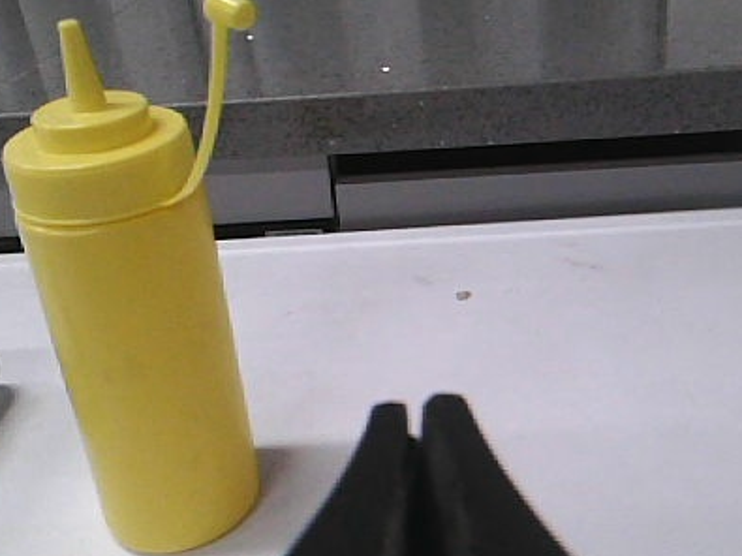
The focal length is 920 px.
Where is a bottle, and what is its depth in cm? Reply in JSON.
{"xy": [132, 333], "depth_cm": 31.6}
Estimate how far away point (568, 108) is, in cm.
56.6
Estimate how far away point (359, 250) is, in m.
0.589
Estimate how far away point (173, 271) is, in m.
0.314
